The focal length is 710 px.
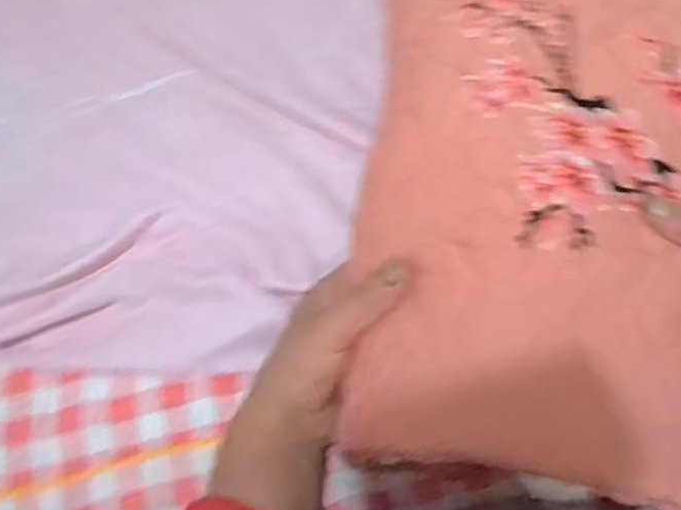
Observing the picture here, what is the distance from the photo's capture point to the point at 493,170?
0.367 metres

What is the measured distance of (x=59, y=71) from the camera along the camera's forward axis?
22.42 inches

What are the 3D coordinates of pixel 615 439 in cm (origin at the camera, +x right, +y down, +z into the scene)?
(11.9, 8.0, 30.3)

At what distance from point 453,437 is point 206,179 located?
0.875ft

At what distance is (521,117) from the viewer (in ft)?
1.246

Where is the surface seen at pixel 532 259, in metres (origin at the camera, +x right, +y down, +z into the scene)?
(0.095, 0.002, 0.344)

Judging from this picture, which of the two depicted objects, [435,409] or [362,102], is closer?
[435,409]

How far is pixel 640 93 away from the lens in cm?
38.5

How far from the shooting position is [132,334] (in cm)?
44.5

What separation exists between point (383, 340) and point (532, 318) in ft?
0.249

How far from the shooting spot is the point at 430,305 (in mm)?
353

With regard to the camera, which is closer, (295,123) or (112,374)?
(112,374)

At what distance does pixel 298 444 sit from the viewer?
0.378m

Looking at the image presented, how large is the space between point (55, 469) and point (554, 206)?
314mm

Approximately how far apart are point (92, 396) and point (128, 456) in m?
0.041

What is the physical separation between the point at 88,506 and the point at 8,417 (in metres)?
0.071

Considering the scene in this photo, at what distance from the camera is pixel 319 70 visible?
531 mm

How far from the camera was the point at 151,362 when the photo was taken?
441mm

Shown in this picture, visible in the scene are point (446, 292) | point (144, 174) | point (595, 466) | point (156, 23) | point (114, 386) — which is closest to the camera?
point (595, 466)

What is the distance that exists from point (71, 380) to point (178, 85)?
0.745 ft

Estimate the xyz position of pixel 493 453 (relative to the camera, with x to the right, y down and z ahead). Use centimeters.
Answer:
(6.8, 8.6, 31.3)

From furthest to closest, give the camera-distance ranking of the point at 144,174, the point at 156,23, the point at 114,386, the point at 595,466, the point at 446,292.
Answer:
1. the point at 156,23
2. the point at 144,174
3. the point at 114,386
4. the point at 446,292
5. the point at 595,466
